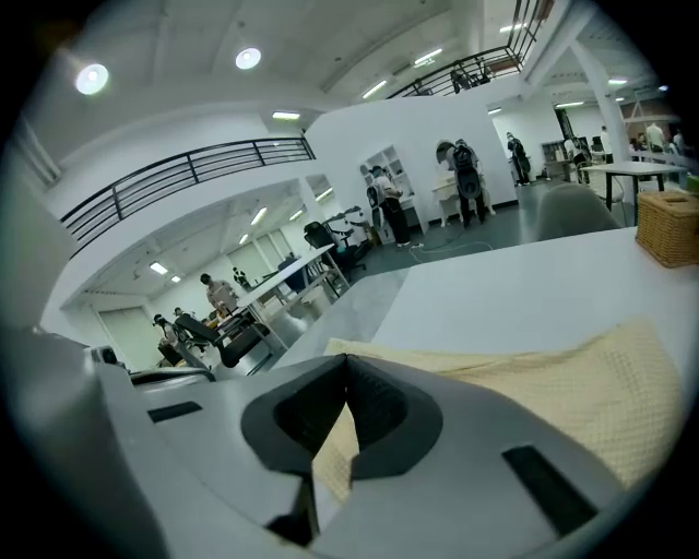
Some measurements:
(1) Distance of the surface at [417, 219] from the lens? In m, please.
Solution: I'd estimate 3.35 m.
(2) Distance of the surface at [483, 302] from the lens? In m, please.
Solution: I'd estimate 0.24 m.
(3) Distance of the surface at [245, 252] from the lens? In m, please.
Solution: I'd estimate 5.54 m.
(4) Distance of the surface at [485, 260] from the lens? In m, please.
Solution: I'd estimate 0.33 m.
(5) Distance of the surface at [309, 296] from the lens? In m, please.
Solution: I'd estimate 1.73 m.
(6) Distance of the surface at [462, 233] from the lens? In m, please.
Solution: I'd estimate 2.27 m.
(7) what depth is the surface at [500, 236] at
In m, please.
Solution: Approximately 1.65 m.
(8) The surface at [462, 233] to the surface at [417, 219], how far? In m, please.
Solution: Looks like 1.24 m.
